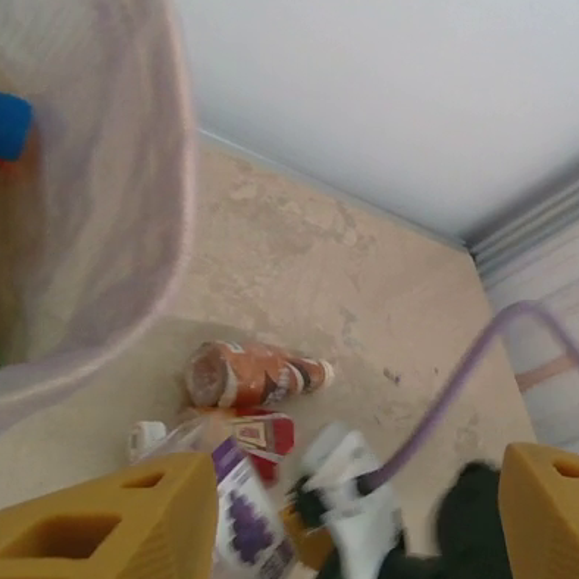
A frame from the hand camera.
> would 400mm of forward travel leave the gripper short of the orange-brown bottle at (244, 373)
No.
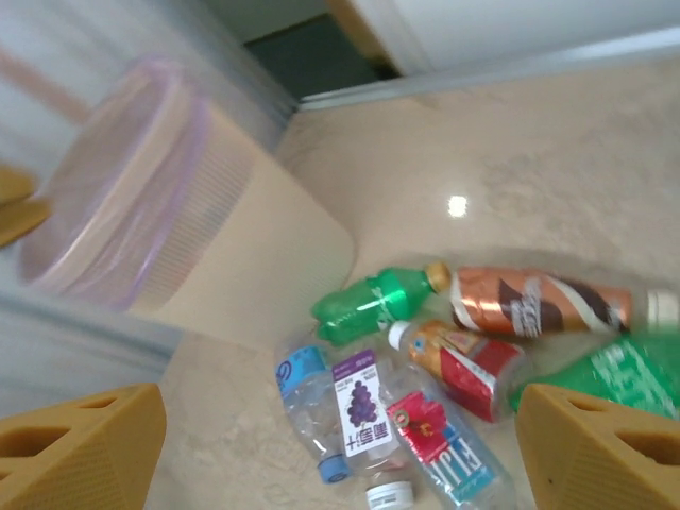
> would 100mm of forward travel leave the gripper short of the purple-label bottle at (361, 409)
Yes.
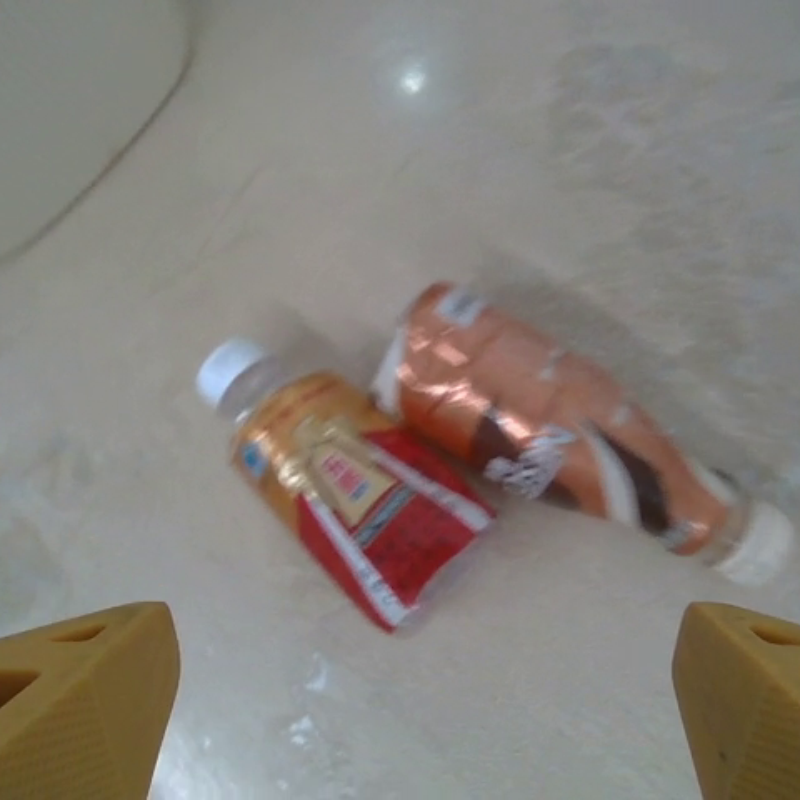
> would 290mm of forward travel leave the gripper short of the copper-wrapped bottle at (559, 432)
No.
